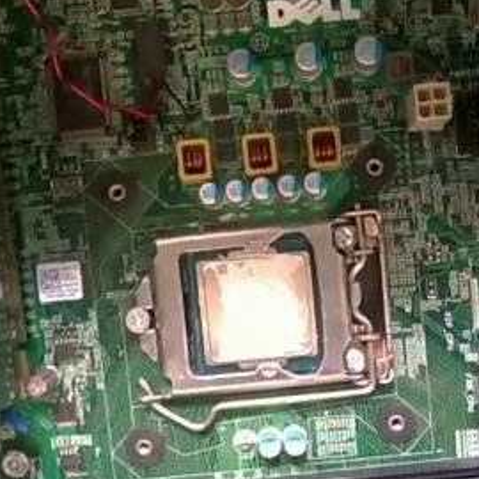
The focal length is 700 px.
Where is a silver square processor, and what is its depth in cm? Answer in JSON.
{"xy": [258, 295], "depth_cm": 20.1}
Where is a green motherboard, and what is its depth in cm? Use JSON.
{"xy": [249, 259], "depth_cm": 20.0}
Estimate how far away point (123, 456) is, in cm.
20.9
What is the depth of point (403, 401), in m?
0.21
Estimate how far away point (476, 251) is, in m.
0.20
